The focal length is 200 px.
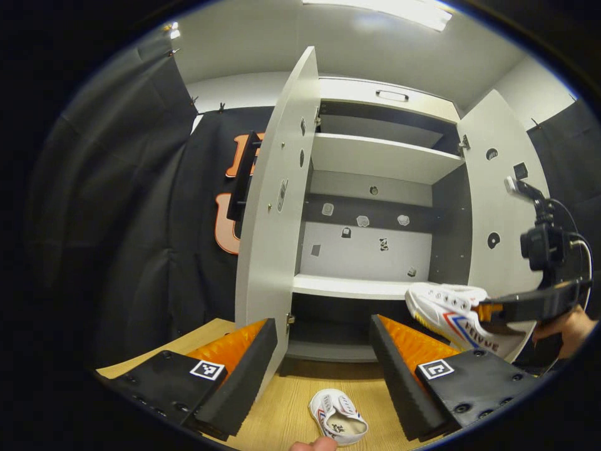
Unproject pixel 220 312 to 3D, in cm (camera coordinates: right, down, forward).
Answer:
(-39.4, 46.6, 82.3)

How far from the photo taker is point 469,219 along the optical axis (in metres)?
0.404

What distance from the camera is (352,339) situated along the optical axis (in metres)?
0.457

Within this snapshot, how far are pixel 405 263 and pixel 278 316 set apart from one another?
50.4 centimetres

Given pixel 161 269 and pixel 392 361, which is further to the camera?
pixel 161 269

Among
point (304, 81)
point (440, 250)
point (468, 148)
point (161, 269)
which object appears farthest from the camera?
point (161, 269)

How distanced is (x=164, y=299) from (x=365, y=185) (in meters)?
1.028

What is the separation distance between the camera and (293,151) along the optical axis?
0.301 m

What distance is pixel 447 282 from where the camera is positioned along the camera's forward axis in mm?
466

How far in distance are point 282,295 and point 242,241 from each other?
18.2 centimetres

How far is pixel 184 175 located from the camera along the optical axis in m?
0.874

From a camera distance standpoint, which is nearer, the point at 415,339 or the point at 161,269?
the point at 415,339

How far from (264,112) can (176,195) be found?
670mm

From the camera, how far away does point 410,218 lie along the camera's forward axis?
62.3cm

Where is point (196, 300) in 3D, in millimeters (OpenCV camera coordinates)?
(-512, 401, 816)

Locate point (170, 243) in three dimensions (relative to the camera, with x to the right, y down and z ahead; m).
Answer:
(-0.623, 0.095, 0.808)

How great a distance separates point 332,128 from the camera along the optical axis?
2.113ft

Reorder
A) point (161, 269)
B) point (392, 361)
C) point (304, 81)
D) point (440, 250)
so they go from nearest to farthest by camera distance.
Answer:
1. point (392, 361)
2. point (304, 81)
3. point (440, 250)
4. point (161, 269)

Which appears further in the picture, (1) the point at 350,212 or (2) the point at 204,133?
(2) the point at 204,133

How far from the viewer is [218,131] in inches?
36.24

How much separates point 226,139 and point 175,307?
97.1cm

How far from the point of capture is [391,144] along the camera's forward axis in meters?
0.466

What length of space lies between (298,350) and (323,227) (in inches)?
16.71
